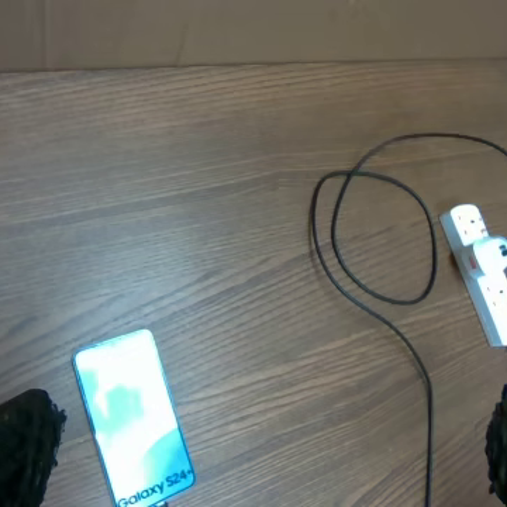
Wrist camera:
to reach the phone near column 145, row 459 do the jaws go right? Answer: Nope
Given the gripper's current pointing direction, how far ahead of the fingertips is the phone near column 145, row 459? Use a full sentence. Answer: The remaining forward travel before the fingers are even with the phone near column 145, row 459 is 23.0 centimetres.
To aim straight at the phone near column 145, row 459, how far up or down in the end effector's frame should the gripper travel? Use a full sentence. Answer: In the gripper frame, the vertical correction needed to align with the phone near column 145, row 459 is 29.2 centimetres down.
